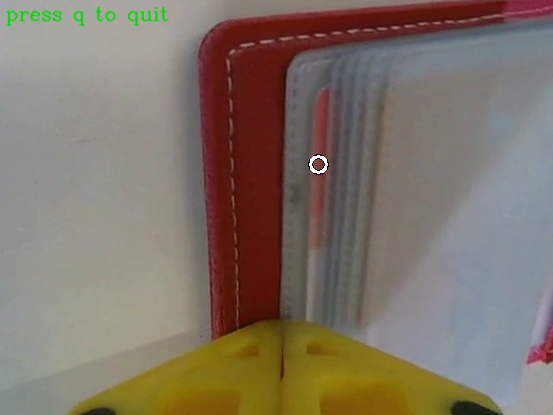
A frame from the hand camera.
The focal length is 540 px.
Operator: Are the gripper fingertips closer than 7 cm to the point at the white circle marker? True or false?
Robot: true
